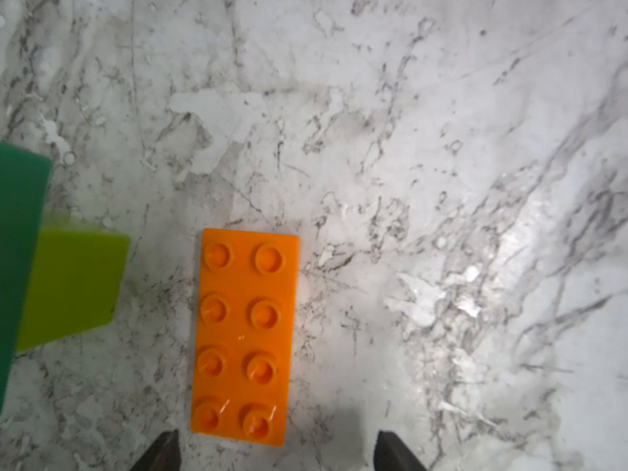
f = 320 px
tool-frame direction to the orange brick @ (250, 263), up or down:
up
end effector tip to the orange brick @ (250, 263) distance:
5.2 cm
